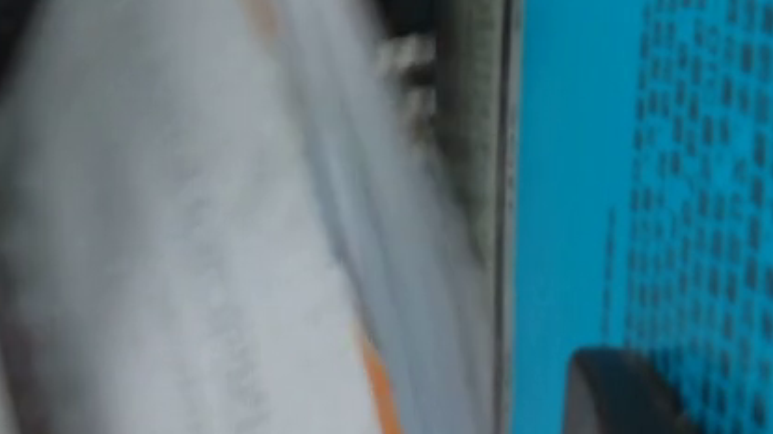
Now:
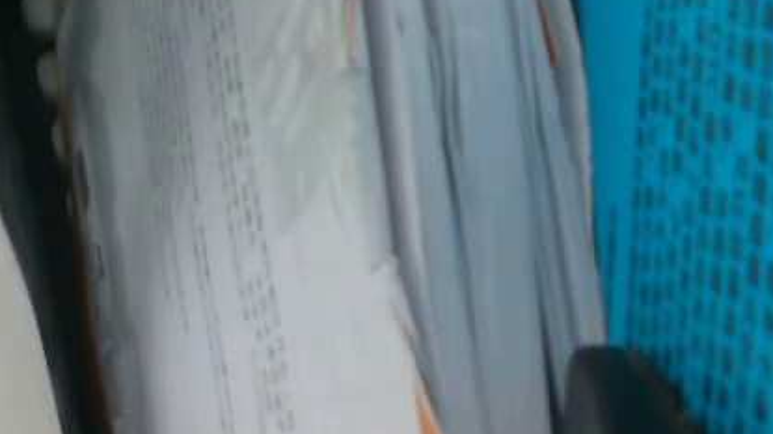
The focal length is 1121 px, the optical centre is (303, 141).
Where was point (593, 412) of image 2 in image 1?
on the gripper
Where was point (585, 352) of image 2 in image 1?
on the gripper
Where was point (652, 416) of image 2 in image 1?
on the gripper
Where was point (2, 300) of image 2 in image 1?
out of view
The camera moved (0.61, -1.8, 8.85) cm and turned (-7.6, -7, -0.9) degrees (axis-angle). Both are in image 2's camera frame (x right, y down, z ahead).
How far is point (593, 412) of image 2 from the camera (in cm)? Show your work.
In image 1: it moves with the camera, so can't triangulate
Depth by eye ≈ 9.7 cm
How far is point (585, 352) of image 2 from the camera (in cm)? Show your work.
In image 1: it moves with the camera, so can't triangulate
Depth by eye ≈ 10.9 cm
